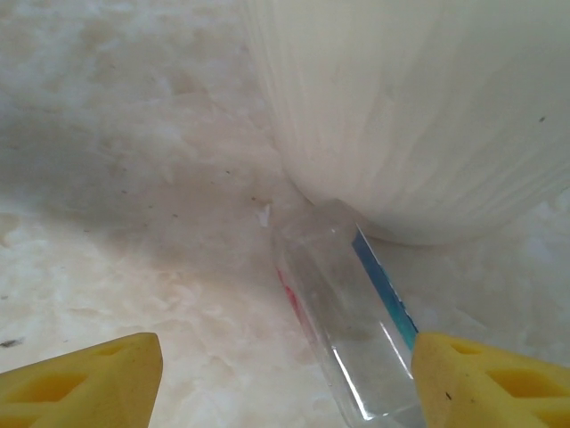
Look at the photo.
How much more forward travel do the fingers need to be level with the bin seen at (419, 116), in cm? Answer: 5
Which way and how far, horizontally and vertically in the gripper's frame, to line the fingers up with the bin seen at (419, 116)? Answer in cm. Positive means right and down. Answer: [5, -5]
